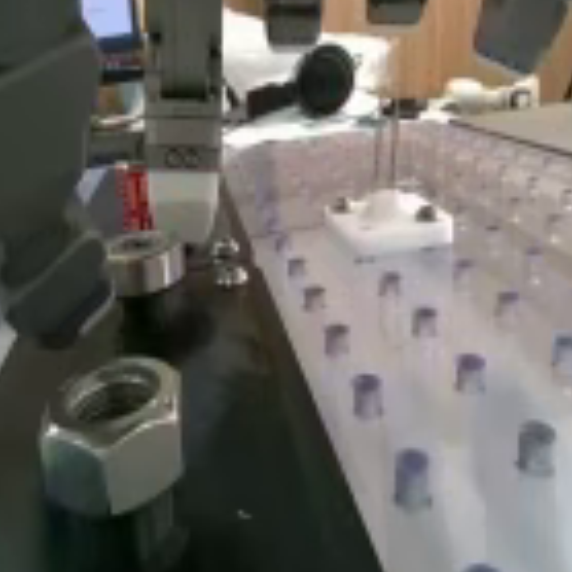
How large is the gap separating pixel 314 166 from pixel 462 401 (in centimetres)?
22.0

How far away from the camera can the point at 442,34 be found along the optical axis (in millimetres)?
2604

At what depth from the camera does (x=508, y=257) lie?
186mm

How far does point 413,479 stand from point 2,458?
0.075m

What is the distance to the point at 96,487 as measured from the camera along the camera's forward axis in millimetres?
72

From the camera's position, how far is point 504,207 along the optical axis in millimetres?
231

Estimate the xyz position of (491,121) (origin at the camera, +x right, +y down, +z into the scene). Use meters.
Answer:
(0.152, -0.092, 0.417)

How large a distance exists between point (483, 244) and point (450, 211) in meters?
0.037

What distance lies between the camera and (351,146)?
1.243 feet

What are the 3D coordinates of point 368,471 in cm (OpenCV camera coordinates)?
(1.5, 2.5, 10.7)

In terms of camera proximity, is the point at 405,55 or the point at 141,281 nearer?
the point at 141,281

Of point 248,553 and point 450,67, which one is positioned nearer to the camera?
point 248,553

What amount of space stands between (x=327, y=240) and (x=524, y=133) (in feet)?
0.689

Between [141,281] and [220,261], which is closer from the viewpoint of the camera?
[141,281]

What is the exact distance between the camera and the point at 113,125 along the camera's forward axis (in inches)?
41.68

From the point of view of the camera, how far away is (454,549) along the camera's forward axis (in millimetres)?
90

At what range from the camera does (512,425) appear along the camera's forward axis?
0.114 m

